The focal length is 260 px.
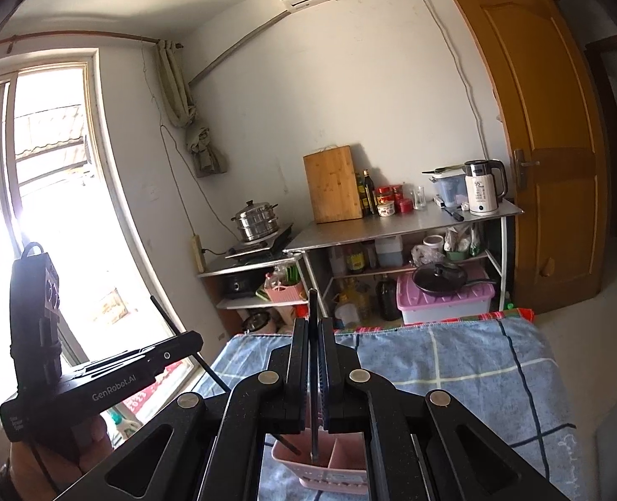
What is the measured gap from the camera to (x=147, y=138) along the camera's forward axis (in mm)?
1253

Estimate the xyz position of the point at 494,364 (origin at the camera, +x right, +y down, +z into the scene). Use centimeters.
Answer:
(34.0, 20.3, 34.5)

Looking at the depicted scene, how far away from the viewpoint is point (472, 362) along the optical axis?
375mm

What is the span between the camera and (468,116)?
3.764 ft

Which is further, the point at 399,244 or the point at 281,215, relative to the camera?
the point at 281,215

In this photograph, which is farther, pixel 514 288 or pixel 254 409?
pixel 514 288

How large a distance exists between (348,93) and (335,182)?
0.567m

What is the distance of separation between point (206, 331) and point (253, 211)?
844 mm

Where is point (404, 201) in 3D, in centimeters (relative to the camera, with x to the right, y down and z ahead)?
(54.2, -28.4, 138.3)

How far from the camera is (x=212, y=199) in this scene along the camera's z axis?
1.735 m

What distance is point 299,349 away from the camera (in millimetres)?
94

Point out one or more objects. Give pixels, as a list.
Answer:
- window (39, 231)

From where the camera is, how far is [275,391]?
0.073 meters

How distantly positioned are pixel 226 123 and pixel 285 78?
0.524 m

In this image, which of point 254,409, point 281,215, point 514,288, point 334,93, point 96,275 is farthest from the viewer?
point 96,275

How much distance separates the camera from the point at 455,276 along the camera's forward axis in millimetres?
1145

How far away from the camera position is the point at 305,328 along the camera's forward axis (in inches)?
4.33

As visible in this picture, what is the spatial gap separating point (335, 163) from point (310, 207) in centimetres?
35.1
